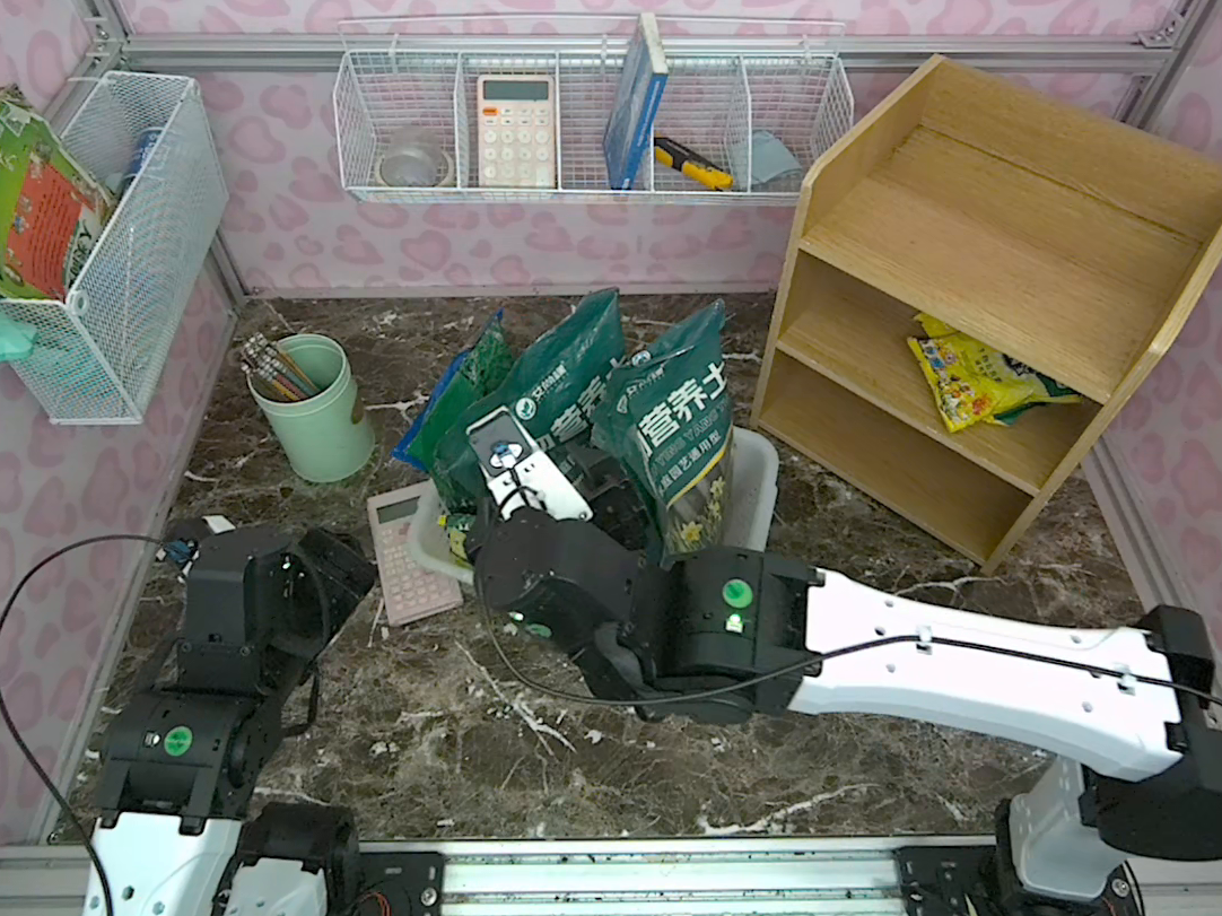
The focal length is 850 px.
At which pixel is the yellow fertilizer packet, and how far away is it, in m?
(972, 383), 0.864 m
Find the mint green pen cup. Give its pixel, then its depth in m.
(324, 435), 0.980 m
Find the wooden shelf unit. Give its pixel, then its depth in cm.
(980, 277), 79.5 cm
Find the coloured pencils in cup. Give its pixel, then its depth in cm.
(278, 376), 93.3 cm
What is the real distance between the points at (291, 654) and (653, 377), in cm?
37.4
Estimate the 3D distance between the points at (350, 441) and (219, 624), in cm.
47.8
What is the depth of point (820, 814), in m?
0.795
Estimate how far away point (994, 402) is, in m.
0.852
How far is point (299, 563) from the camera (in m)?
0.644
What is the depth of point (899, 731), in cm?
84.3
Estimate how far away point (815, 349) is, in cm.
93.9
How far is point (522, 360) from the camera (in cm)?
74.5
